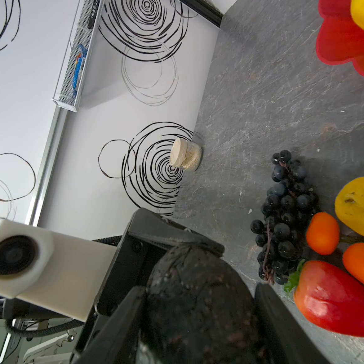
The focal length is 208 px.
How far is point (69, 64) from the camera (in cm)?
54.6
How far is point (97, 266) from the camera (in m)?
0.155
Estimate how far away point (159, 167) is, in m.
0.746
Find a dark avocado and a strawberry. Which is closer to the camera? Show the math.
Dark avocado: pixel (199, 298), depth ≈ 7.3 cm
Strawberry: pixel (337, 301), depth ≈ 19.2 cm
Depths: 7.3 < 19.2
Closer to the camera: dark avocado
